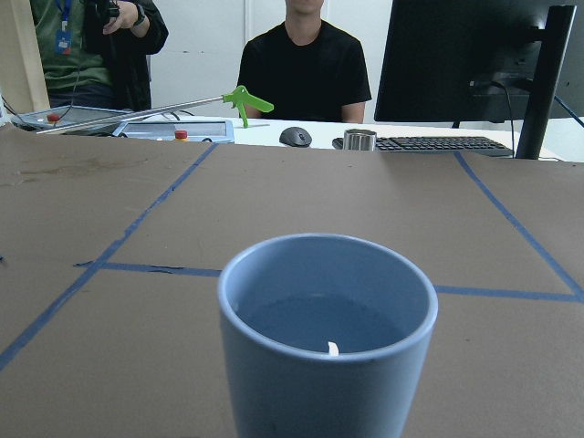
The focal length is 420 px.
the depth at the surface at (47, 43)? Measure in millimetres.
The estimated depth of the surface at (47, 43) from the camera is 1535 mm.
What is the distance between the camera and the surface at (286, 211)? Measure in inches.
The surface at (286, 211) sits 18.8 in from the camera.
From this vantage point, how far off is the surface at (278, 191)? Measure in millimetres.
Looking through the camera, the surface at (278, 191) is about 533 mm away.
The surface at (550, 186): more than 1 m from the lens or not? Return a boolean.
False
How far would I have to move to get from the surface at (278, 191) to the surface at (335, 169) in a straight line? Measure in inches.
As the crow flies, the surface at (278, 191) to the surface at (335, 169) is 4.9 in.
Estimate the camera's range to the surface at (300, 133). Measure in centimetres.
The surface at (300, 133) appears at a camera distance of 110.4 cm.
